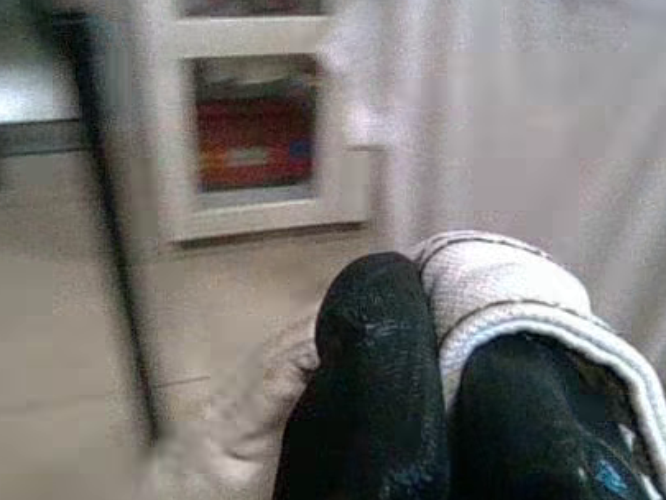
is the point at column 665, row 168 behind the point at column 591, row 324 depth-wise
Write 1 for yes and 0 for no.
1
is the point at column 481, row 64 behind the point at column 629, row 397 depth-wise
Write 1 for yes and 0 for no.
1
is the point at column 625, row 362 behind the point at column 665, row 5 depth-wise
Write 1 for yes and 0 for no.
0
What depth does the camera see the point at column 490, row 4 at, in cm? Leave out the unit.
51
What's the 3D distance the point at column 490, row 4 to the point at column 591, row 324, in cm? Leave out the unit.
49
